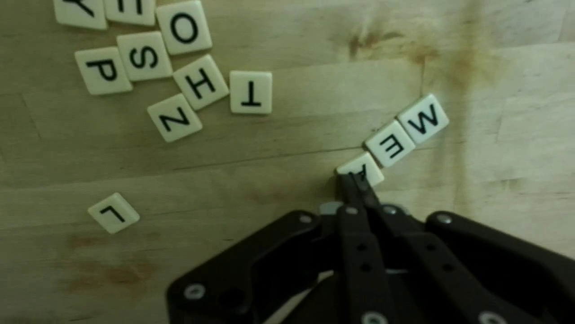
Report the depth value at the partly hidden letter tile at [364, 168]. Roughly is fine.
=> 17 cm.
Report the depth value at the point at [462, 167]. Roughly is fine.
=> 17 cm.
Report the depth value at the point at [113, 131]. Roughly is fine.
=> 16 cm.
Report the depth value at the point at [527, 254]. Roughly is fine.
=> 10 cm.
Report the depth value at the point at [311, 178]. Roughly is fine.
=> 17 cm.
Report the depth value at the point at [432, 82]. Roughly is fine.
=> 15 cm.
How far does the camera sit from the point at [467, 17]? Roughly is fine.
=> 14 cm.
